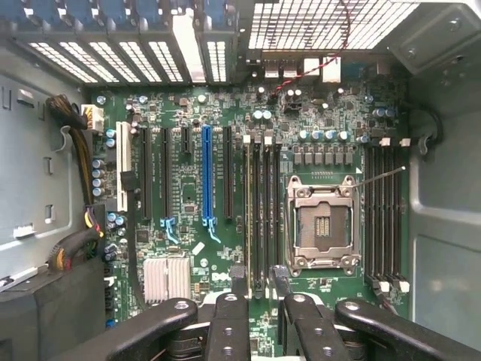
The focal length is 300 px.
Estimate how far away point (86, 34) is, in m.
0.191
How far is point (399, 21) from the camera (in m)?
0.219
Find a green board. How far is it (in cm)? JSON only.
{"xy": [229, 107], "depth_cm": 30.1}
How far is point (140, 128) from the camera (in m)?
0.290
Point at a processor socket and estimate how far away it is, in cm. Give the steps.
Pixel: (321, 214)
Opposite edges: (321, 185), (322, 267)
Apparent size = √((322 - 321)² + (267 - 185)²) = 82 px
Physical size ≈ 8.4 cm
Depth = focal length · physical size / apparent size = 300 · 8.4 / 82 = 30.7 cm
